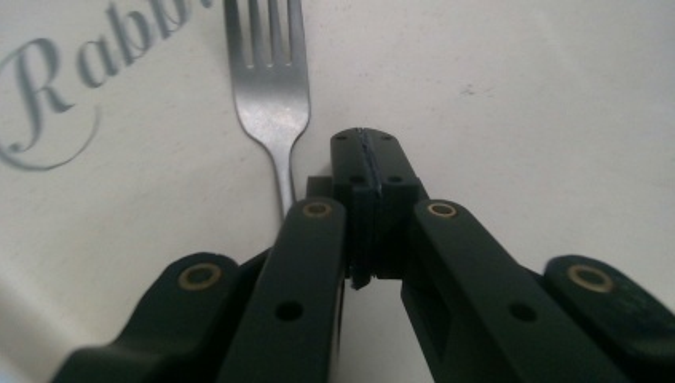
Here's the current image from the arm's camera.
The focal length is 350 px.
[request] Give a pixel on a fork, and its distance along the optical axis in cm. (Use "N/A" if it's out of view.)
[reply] (270, 88), 11.0 cm
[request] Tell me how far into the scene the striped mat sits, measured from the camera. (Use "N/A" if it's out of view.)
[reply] N/A
